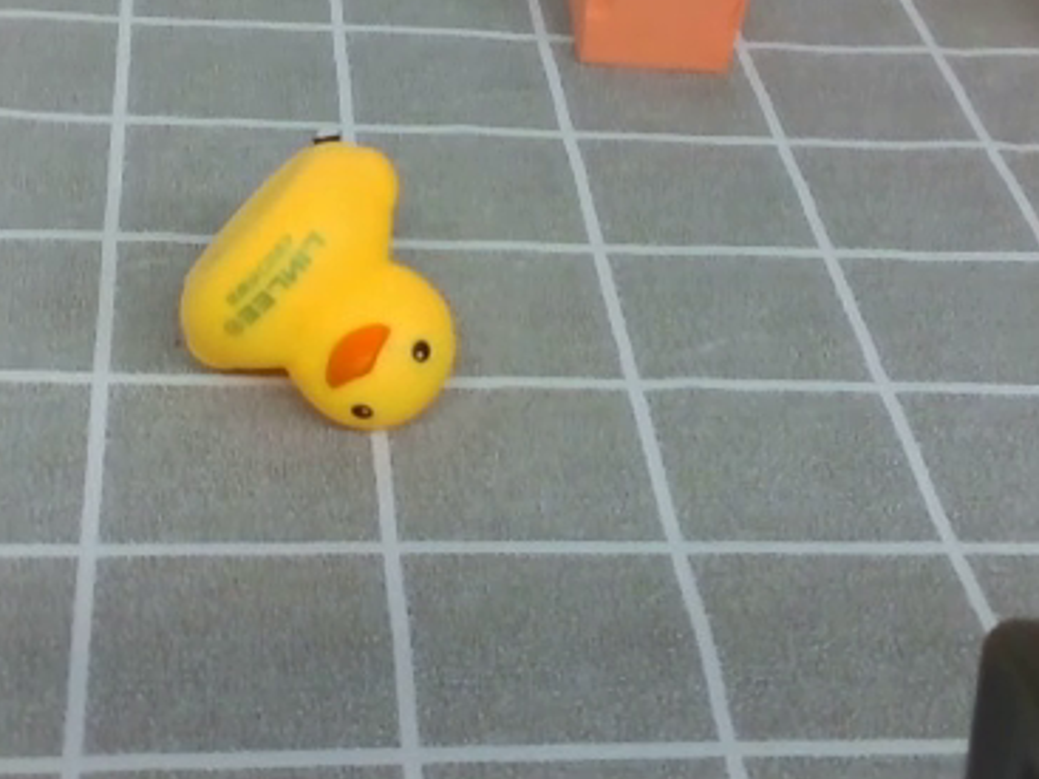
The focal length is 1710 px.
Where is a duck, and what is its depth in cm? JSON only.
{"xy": [318, 296], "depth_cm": 29.3}
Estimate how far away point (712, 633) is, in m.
0.28
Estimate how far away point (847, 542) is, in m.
0.30
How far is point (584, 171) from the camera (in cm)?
38.0
